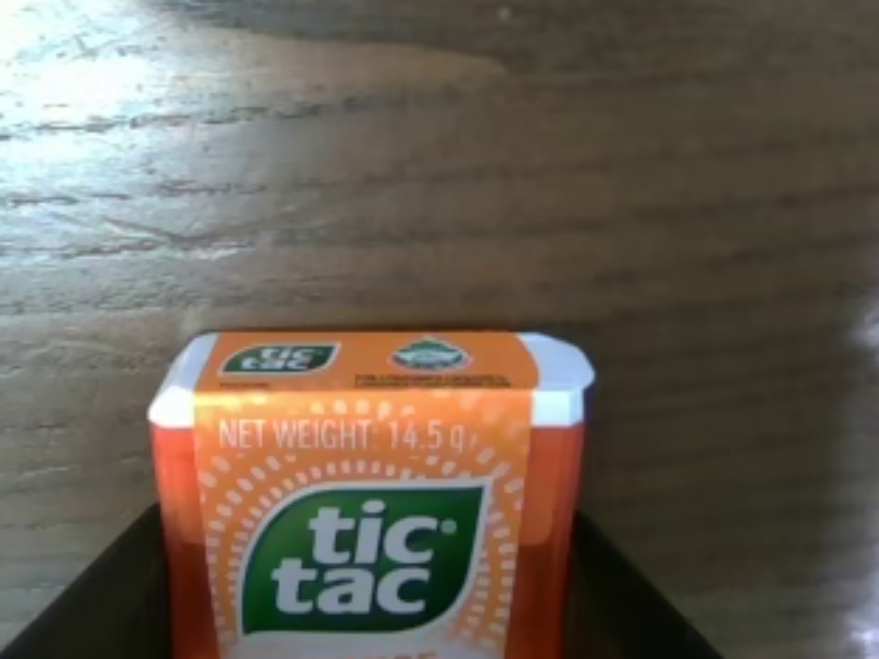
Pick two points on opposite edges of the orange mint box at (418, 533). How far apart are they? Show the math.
Real size ≈ 3.5 cm
Opposite edges: (167, 533), (567, 533)
Size in pixels = 567 - 167 = 400 px
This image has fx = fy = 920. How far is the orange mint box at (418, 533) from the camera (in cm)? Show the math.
Distance = focal length * real size / size in pixels = 920 * 3.5 / 400 = 8.1 cm
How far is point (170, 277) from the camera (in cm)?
9.4
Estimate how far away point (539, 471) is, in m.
0.08
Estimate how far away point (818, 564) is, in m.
0.11
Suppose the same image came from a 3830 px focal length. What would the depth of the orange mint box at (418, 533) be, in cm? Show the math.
Distance = focal length * real size / size in pixels = 3830 * 3.5 / 400 = 33.5 cm
